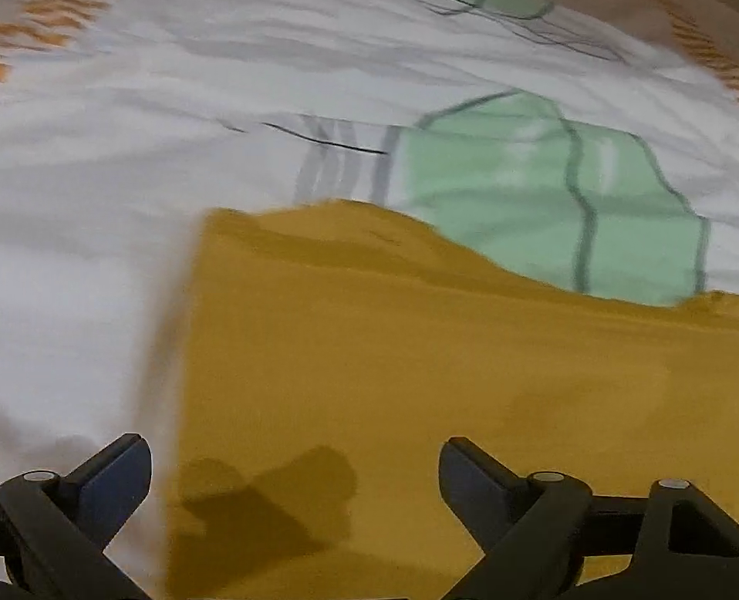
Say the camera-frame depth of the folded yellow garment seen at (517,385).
about 23.7 centimetres
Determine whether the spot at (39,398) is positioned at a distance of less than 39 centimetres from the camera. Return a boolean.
true
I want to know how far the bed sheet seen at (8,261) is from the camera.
about 21.5 centimetres
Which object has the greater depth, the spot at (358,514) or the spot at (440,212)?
the spot at (440,212)
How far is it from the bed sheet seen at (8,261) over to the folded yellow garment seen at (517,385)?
about 22.8 centimetres
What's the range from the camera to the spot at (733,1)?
about 92.9 centimetres
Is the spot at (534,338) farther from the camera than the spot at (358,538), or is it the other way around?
the spot at (534,338)
